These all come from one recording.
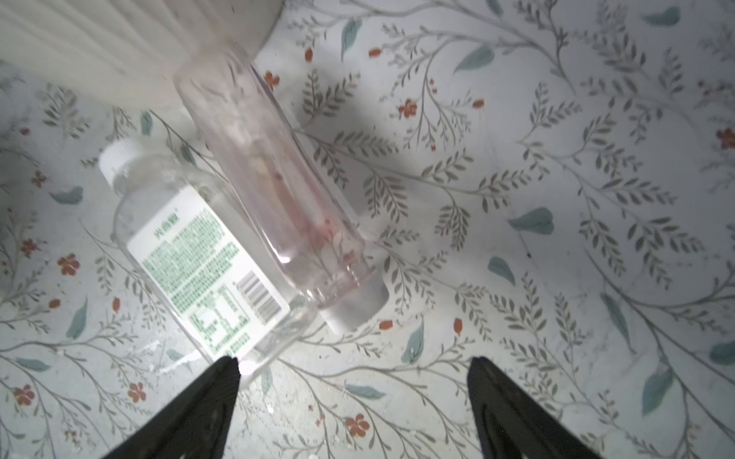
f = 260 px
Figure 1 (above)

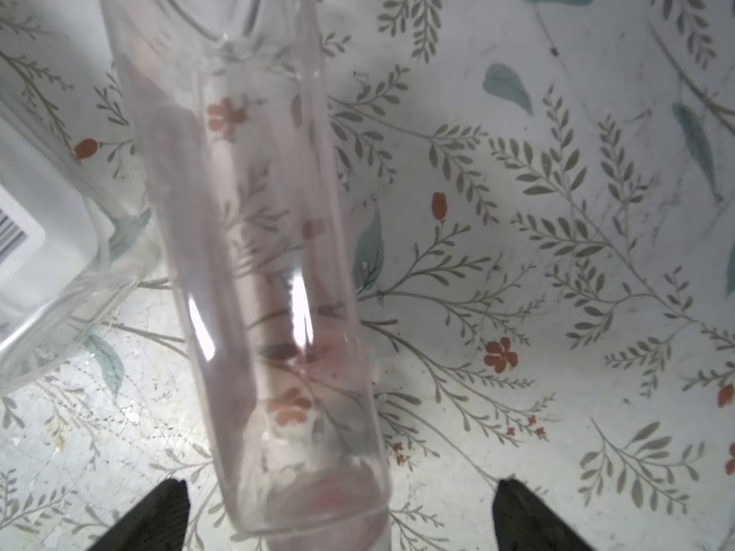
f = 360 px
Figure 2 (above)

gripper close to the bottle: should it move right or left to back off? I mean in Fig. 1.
Right

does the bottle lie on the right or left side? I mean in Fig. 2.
Left

